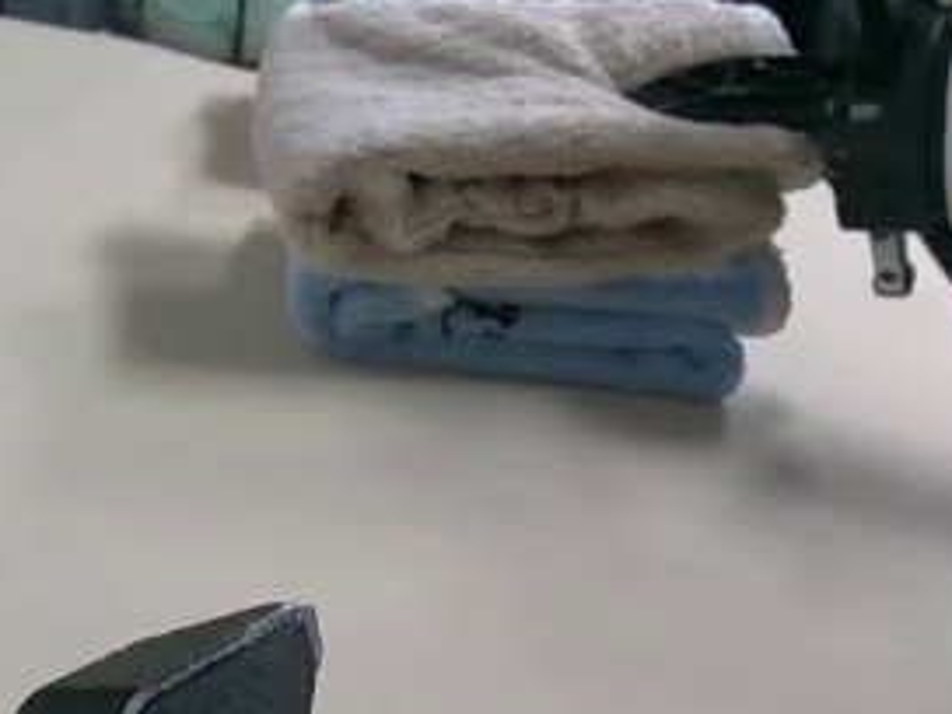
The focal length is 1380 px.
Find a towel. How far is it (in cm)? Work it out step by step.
Pixel: (449, 141)
Edges: (257, 143), (803, 143)
Span in the image = 803 - 257 = 546 px
True span ≈ 15.4 cm
Depth = focal length * true span / span in the image = 1380 * 15.4 / 546 = 38.9 cm
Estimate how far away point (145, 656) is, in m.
0.08
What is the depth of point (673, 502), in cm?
36.4
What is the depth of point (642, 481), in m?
0.37
